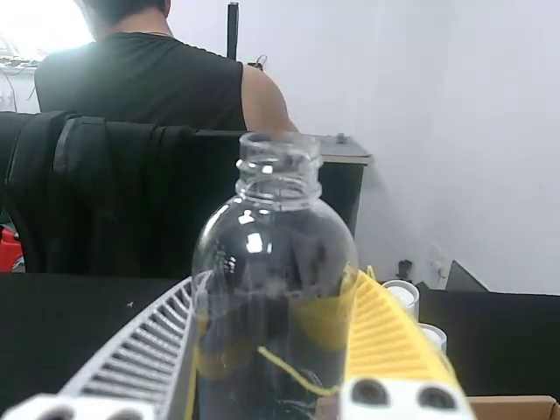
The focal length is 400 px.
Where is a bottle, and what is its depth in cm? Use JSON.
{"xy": [275, 258], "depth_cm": 9.3}
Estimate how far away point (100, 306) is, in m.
0.400
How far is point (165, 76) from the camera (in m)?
0.661
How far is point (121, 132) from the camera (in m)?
0.573
